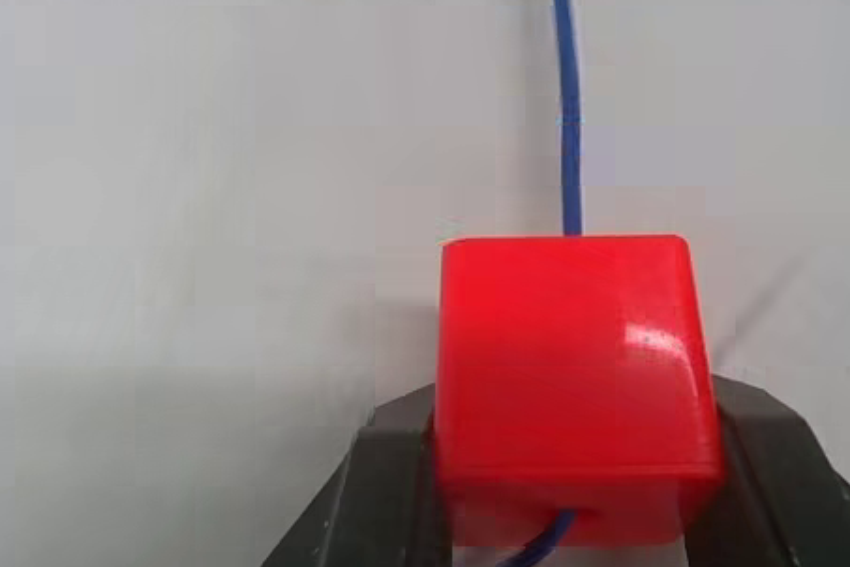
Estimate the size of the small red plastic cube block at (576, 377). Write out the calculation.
Real span ≈ 3.7 cm
Edges: (574, 236), (579, 542)
Span in the image = √((579 - 574)² + (542 - 236)²) = 306 px
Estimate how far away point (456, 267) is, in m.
0.09
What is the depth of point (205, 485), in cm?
10.6
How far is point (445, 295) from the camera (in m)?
0.09
